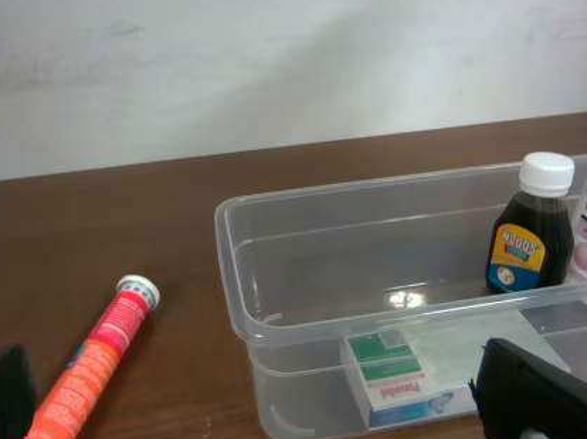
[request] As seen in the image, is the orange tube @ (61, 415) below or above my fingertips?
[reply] Below.
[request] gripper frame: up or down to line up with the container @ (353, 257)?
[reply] Down.
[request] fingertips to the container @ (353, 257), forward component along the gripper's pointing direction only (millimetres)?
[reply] 225 millimetres.
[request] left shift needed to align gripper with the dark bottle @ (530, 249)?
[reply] No.
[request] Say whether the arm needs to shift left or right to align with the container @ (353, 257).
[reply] Right.
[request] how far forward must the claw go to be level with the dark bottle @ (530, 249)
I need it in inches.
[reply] 7.9 inches.
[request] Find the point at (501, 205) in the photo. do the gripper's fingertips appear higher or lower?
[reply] Lower.
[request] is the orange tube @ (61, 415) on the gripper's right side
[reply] No.
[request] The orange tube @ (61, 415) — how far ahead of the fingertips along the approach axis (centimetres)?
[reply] 10.9 centimetres.
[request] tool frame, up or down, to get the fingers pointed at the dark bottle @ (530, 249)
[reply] Down.
